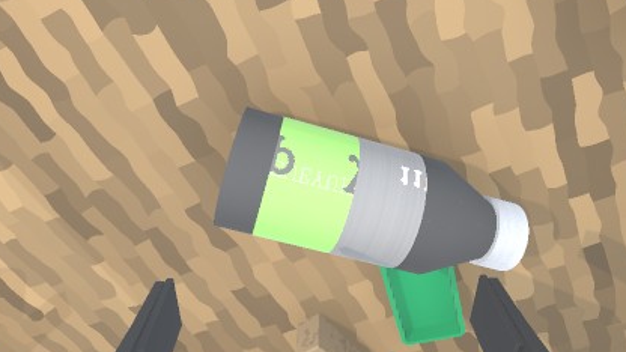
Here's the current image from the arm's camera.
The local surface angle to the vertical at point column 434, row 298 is 90 deg.
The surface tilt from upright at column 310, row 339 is 0 deg.
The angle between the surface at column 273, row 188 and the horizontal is 22 deg.
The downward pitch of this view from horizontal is 58 deg.
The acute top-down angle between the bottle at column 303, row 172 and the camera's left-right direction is 16 deg.
